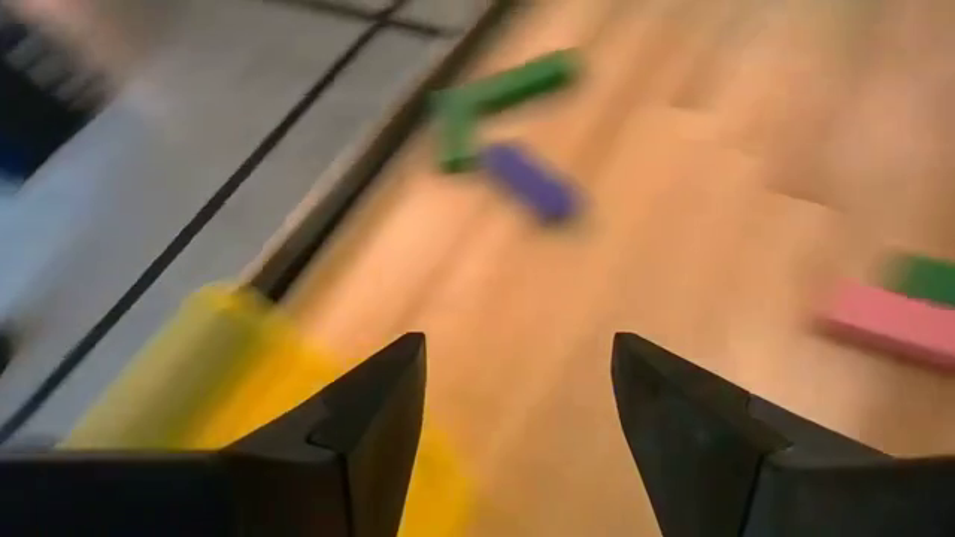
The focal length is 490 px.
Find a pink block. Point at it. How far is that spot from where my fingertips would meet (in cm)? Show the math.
Where the fingertips would meet: pixel (525, 357), depth ≈ 11.0 cm
Pink block: pixel (873, 315), depth ≈ 22.7 cm
Forward = object depth - fingertip depth = 22.7 - 11.0 = 11.7 cm
Right of the fingertips ≈ 17.6 cm
Down from the fingertips ≈ 0.1 cm
Straight-line distance = √(forward² + right² + down²) = √(11.7² + 17.6² + 0.1²) = 21.1 cm
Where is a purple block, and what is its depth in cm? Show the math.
Pixel: (534, 184)
Opposite edges: (517, 195), (543, 164)
Apparent size = √((543 - 517)² + (195 - 164)²) = 40 px
True size ≈ 2.7 cm
Depth = focal length × true size / apparent size = 490 × 2.7 / 40 = 33.1 cm
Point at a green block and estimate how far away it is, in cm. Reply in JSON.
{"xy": [922, 275], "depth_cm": 23.0}
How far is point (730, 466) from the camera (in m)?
0.066
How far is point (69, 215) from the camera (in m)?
1.930
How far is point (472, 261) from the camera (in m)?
0.312
